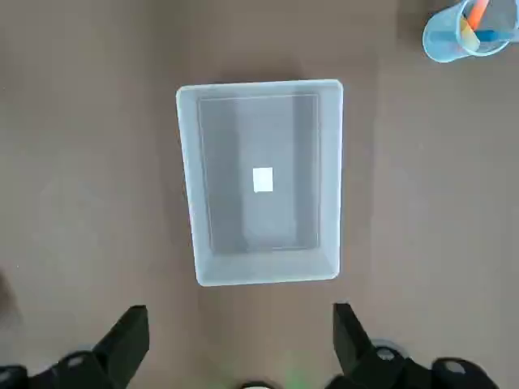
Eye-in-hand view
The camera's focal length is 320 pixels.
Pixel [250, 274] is 8.3 centimetres above the tabletop.
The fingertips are 43.4 centimetres off the tabletop.
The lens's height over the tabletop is 57.0 centimetres.
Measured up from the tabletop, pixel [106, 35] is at 0.0 centimetres.
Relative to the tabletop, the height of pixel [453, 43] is 6.8 centimetres.
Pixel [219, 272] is 6.9 centimetres above the tabletop.
